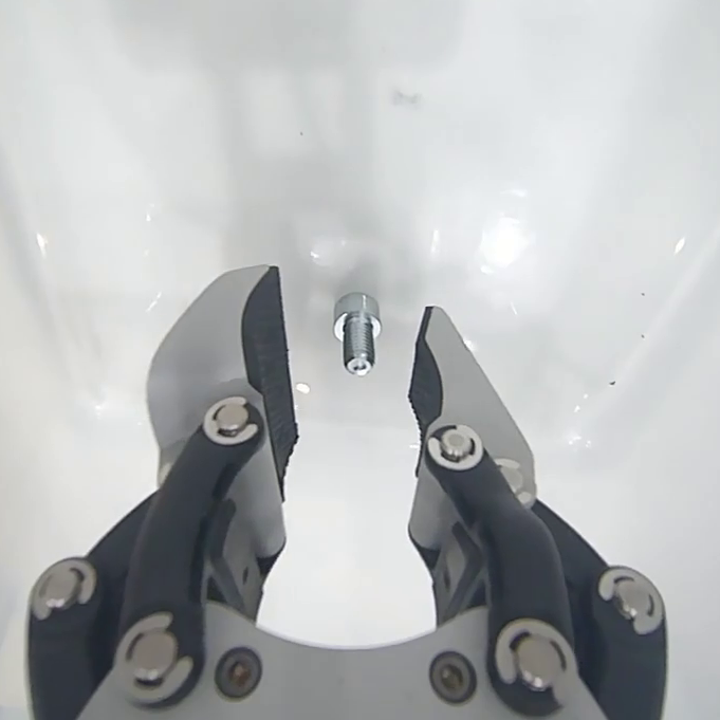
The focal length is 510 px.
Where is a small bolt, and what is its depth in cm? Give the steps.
Position in the image: (356, 333)
Opposite edges: (357, 292), (357, 375)
Size in pixels = 375 − 292 = 83 px
Physical size ≈ 2.2 cm
Distance from the camera = focal length × physical size / size in pixels = 510 × 2.2 / 83 = 13.5 cm
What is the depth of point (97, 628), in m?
0.067
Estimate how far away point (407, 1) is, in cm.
9.2
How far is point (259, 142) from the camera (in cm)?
10.8
